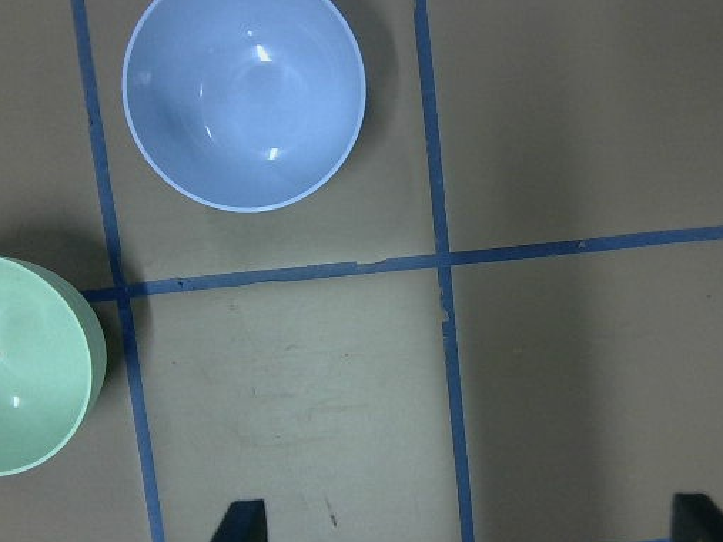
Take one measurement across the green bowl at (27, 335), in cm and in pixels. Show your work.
Actual size ~ 13.8 cm
Opposite edges: (29, 264), (29, 468)
Apparent size = 468 - 264 = 204 px
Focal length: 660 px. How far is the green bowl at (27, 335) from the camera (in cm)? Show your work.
Depth = focal length * actual size / apparent size = 660 * 13.8 / 204 = 44.6 cm
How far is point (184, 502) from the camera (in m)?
0.515
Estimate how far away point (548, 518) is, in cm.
51.2
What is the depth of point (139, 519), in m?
0.517
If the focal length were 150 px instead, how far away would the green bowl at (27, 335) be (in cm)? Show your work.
Depth = focal length * actual size / apparent size = 150 * 13.8 / 204 = 10.1 cm
